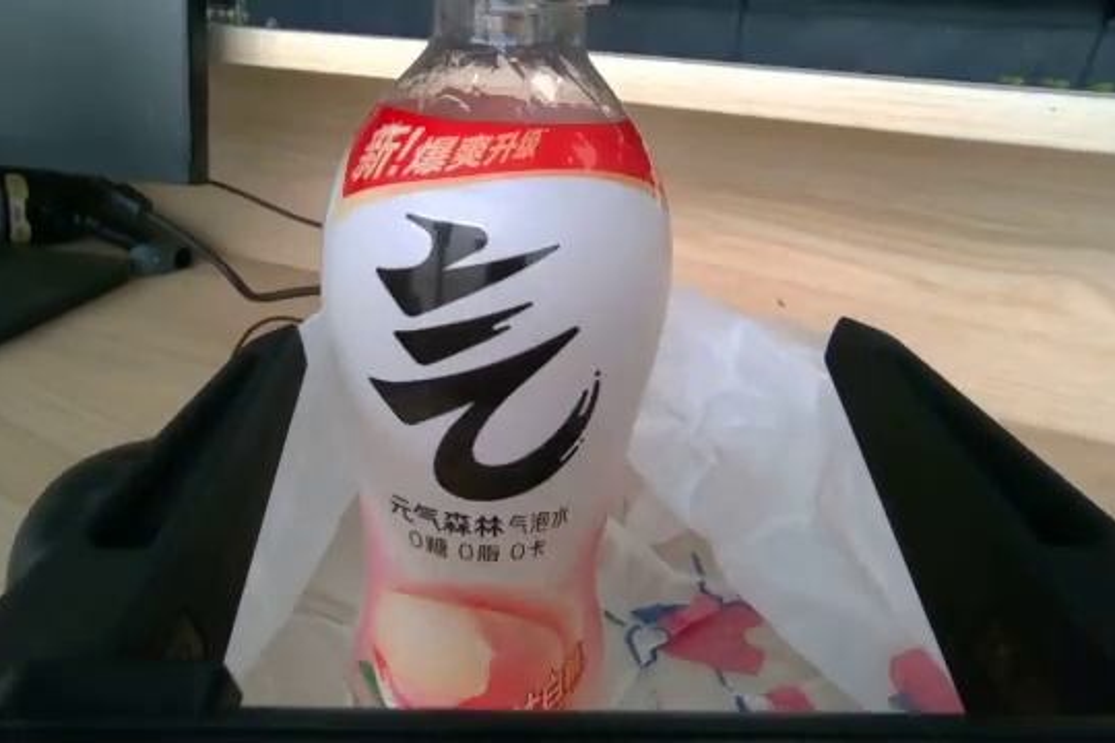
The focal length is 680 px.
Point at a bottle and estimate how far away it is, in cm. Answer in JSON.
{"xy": [498, 230], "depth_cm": 10.0}
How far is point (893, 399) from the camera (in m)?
0.11
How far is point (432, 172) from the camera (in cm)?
10.2
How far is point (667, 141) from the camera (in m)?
0.40
